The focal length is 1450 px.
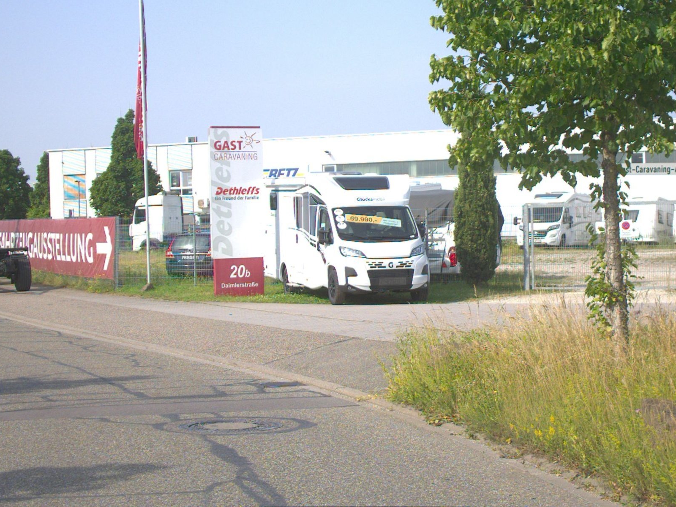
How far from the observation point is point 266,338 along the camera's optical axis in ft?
71.4

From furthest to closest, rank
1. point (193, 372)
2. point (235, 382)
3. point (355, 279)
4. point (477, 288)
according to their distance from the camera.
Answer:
point (477, 288) → point (355, 279) → point (193, 372) → point (235, 382)

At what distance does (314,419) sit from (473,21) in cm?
360

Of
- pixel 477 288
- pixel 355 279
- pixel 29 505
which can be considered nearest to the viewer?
pixel 29 505

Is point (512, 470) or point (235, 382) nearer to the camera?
point (512, 470)

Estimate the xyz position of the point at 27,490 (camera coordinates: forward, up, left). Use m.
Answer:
(9.03, -1.46, 1.93)

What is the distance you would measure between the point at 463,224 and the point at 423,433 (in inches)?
1008

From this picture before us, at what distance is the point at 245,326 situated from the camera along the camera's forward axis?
80.5ft

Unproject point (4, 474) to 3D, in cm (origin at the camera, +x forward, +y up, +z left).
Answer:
(963, -146, 221)

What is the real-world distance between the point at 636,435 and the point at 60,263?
3963cm

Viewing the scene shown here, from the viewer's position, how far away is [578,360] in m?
9.99

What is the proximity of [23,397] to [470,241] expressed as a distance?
21.0 meters

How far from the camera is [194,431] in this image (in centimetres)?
1176

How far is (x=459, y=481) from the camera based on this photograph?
9265 millimetres

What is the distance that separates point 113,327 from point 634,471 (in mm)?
18977

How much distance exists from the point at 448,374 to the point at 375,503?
410cm

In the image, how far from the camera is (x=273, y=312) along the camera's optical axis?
28.3 metres

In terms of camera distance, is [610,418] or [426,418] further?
[426,418]

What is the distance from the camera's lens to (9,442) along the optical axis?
11.1m

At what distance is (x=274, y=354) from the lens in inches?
763

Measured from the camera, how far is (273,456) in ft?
33.5

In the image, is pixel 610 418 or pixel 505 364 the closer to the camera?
pixel 610 418

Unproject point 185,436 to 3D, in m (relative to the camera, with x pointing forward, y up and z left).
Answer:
(11.35, -1.42, 1.19)
